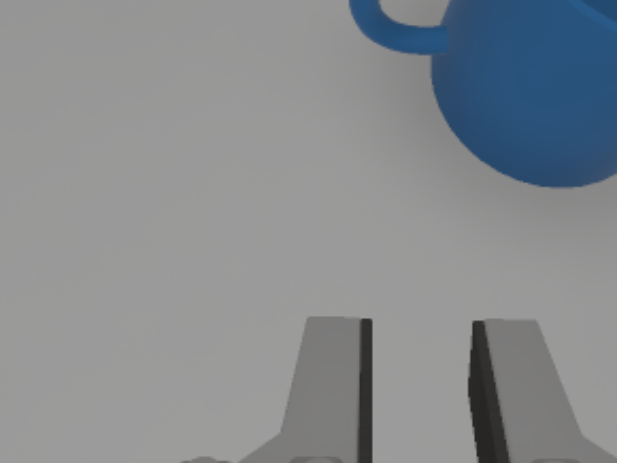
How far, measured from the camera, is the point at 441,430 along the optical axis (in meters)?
0.298

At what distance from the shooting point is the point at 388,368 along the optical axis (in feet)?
0.992

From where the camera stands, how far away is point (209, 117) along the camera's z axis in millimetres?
323

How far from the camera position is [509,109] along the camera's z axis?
0.927 feet

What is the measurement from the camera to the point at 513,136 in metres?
0.295

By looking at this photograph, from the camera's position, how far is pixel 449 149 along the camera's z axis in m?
0.325

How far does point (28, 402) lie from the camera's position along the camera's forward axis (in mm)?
293
